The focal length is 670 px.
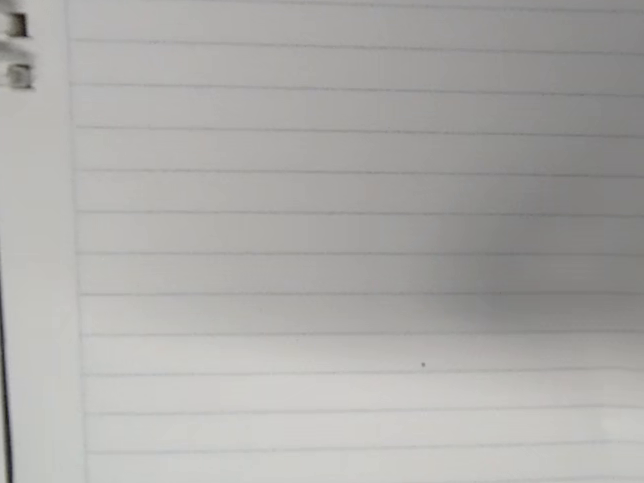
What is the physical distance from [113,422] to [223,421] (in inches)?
0.94

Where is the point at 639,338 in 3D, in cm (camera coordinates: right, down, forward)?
(7.5, 2.1, 15.0)

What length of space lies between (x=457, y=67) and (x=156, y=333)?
0.284ft

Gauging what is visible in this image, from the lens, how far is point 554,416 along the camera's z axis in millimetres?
155

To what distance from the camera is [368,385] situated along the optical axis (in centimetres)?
15.8

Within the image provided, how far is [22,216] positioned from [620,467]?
0.15 metres

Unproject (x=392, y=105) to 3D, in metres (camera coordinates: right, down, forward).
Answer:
(0.016, -0.028, 0.148)

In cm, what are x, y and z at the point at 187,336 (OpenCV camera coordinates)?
(-2.8, 1.9, 16.0)

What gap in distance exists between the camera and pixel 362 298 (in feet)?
0.51

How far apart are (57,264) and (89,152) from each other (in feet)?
0.08

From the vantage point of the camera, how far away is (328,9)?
0.478 feet

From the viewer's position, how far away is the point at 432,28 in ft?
0.47

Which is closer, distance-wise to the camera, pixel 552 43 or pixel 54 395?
pixel 552 43

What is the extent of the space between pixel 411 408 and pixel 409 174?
0.05 m

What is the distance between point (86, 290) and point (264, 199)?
43 millimetres

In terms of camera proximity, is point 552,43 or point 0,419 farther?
point 0,419

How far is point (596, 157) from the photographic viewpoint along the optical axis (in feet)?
0.47

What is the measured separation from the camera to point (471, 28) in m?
0.14

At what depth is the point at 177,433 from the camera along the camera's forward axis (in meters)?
0.16

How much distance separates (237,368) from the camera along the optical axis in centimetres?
16.0
